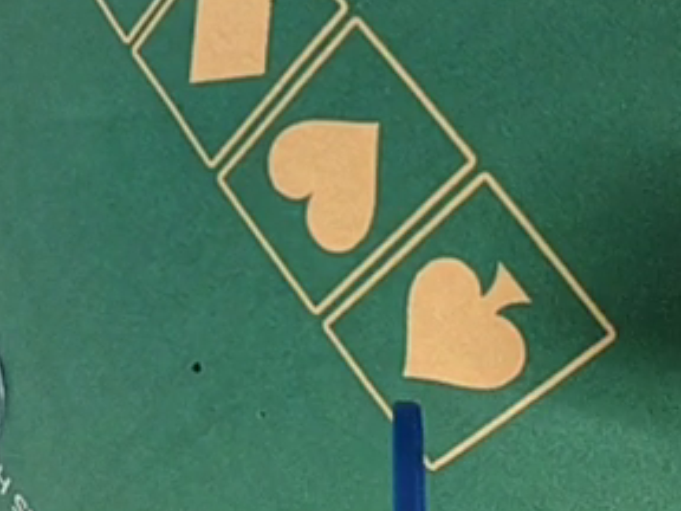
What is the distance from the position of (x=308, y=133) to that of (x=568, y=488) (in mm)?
97

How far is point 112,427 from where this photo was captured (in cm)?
23.8

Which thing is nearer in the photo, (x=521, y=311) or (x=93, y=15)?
(x=521, y=311)

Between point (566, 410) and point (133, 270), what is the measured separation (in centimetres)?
12.4

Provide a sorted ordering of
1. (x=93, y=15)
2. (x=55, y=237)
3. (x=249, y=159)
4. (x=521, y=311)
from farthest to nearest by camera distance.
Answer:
(x=55, y=237), (x=93, y=15), (x=249, y=159), (x=521, y=311)

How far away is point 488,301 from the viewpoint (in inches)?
6.50

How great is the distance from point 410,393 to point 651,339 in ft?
0.184

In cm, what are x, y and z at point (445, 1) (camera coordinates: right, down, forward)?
(2.1, -5.2, 15.9)

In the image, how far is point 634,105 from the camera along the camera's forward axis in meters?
0.142

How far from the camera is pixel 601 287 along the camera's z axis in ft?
0.497

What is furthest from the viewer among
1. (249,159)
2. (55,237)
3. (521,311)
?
(55,237)

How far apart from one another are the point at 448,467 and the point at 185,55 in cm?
11.9

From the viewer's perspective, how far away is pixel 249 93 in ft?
0.623

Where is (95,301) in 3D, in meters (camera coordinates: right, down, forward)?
(-0.073, 0.014, 0.233)

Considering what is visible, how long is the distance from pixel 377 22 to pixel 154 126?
0.236 feet

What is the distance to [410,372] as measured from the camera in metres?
0.178

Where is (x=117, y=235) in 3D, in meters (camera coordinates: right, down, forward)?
(-0.063, -0.005, 0.223)

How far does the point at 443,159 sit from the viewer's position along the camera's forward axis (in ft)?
0.543

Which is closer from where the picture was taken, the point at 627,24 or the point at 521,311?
the point at 627,24

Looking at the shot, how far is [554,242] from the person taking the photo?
0.509 ft

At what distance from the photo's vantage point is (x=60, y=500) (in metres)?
0.261

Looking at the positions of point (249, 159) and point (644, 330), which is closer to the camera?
point (644, 330)

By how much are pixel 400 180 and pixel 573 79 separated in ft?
0.143
